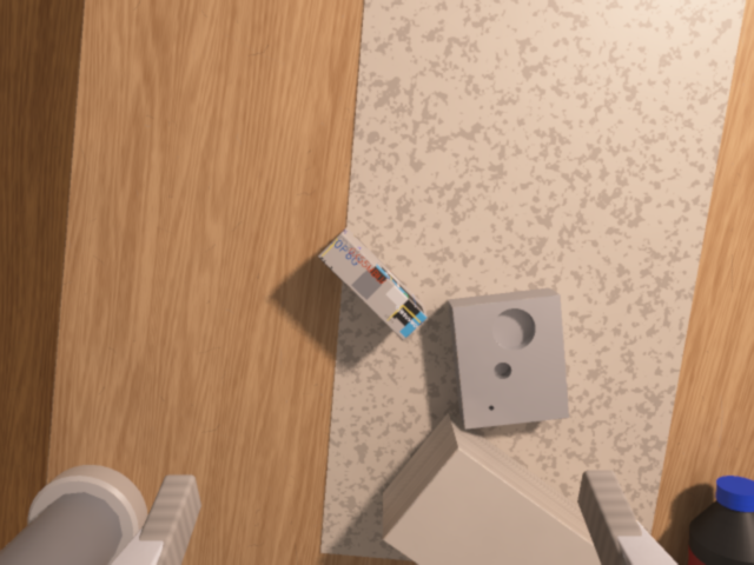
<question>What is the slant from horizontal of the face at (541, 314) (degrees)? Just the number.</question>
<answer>0</answer>
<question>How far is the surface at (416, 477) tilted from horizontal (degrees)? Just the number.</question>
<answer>90</answer>
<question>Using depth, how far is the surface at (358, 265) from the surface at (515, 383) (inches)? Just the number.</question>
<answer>6</answer>
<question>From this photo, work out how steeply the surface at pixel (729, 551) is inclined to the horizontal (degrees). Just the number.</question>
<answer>51</answer>
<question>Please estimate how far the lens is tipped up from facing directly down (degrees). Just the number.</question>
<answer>9</answer>
